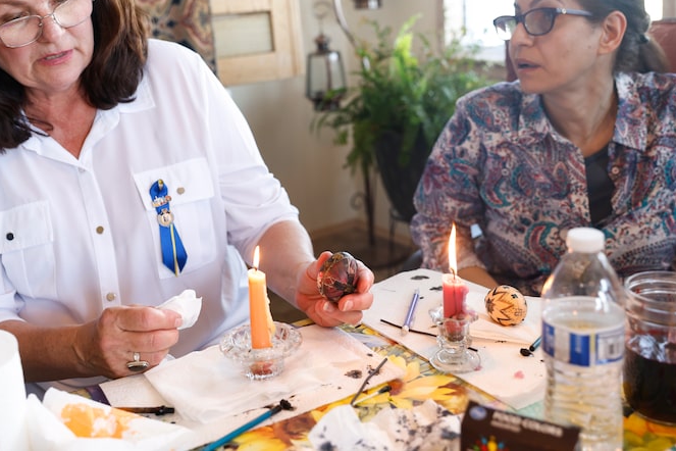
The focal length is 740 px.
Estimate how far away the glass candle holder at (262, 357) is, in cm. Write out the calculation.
Endpoints: (219, 345), (300, 345)
Physical size ≈ 11.5 cm
Size in pixels = 300 − 219 = 81 px
Distance from the camera = focal length × physical size ÷ size in pixels = 740 × 11.5 ÷ 81 = 105.1 cm
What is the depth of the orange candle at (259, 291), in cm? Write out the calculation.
Endpoints: (259, 246), (262, 348)
Physical size ≈ 13.7 cm
Size in pixels = √((262 − 259)² + (348 − 246)²) = 102 px
Distance from the camera = focal length × physical size ÷ size in pixels = 740 × 13.7 ÷ 102 = 99.4 cm
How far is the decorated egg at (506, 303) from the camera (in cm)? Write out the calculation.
Endpoints: (485, 306), (527, 306)
Physical size ≈ 6.4 cm
Size in pixels = 527 − 485 = 42 px
Distance from the camera = focal length × physical size ÷ size in pixels = 740 × 6.4 ÷ 42 = 112.8 cm
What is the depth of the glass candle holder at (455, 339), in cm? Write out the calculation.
Endpoints: (465, 306), (465, 373)
Physical size ≈ 9.2 cm
Size in pixels = 373 − 306 = 67 px
Distance from the camera = focal length × physical size ÷ size in pixels = 740 × 9.2 ÷ 67 = 101.6 cm
